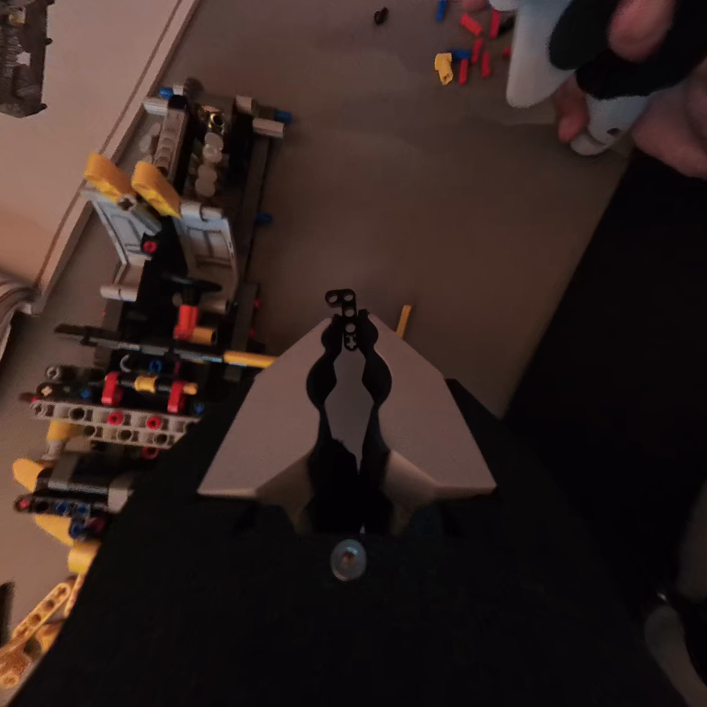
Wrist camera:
(1) At what distance from the camera does the point at (596, 205) appear?
1) 782 millimeters
2) 380 millimeters
3) 185 millimeters
Solution: 3
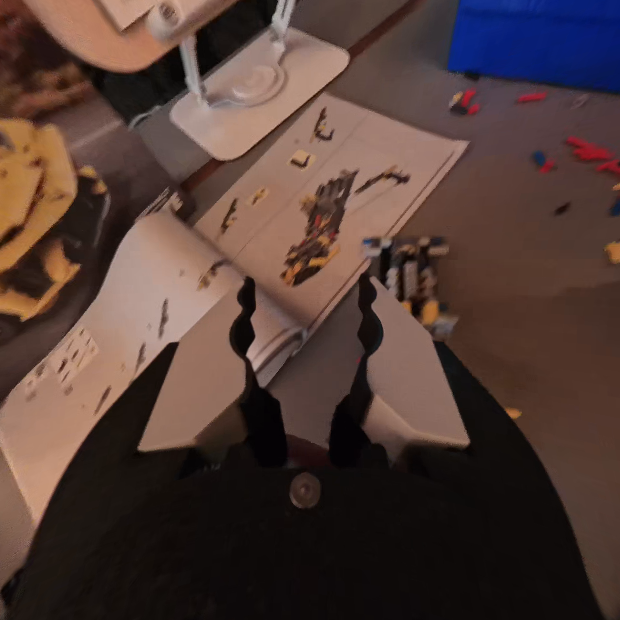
(2) At what distance from the camera does the point at (56, 23) appear?
1) 182 millimeters
2) 89 millimeters
Solution: 1
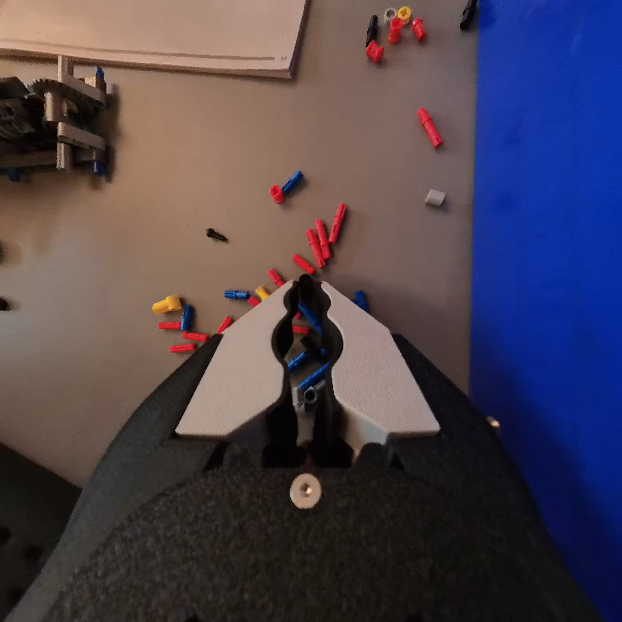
(3) At what distance from the camera does the point at (583, 12) appear?
1) 67 millimeters
2) 141 millimeters
Solution: 1
